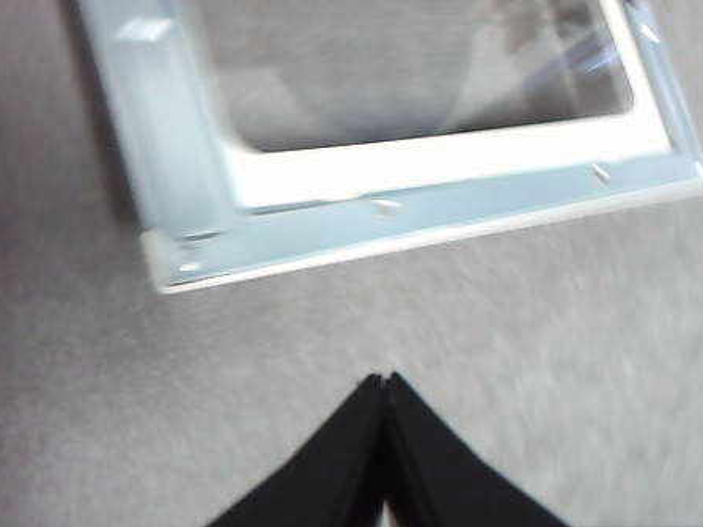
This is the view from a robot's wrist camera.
depth at the point at column 633, row 180: 0.329m.
camera depth of the open door at column 404, row 211: 0.261m.
the point at column 172, row 376 compared to the point at column 629, row 438, nearer: The point at column 172, row 376.
